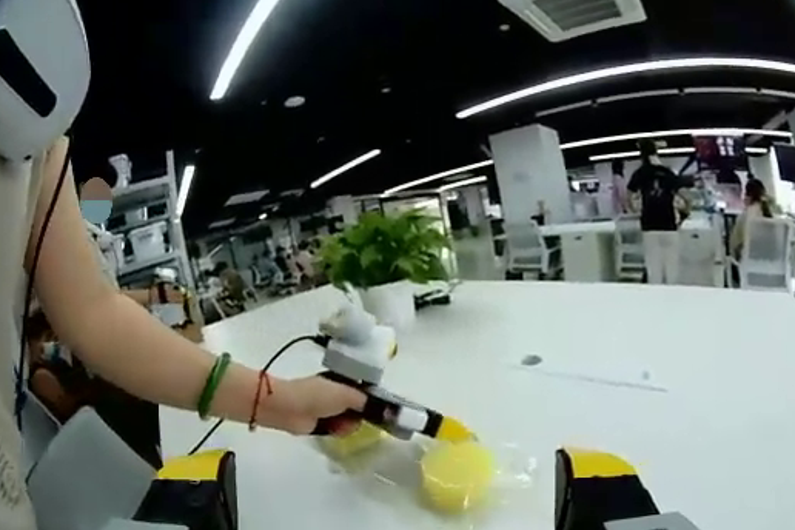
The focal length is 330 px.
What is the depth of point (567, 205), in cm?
480.1
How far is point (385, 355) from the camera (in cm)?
34.0
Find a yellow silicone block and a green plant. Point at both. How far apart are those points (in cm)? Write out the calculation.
Yellow silicone block: at (459, 470), depth ≈ 27.9 cm
Green plant: at (384, 248), depth ≈ 81.2 cm
Difference across the image ≈ 32.3 cm
Depth difference = 81.2 - 27.9 = 53.3 cm
Total distance = sqrt(difference across the image^2 + depth difference^2) = sqrt(32.3^2 + 53.3^2) = 62.3 cm
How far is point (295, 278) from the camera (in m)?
5.449
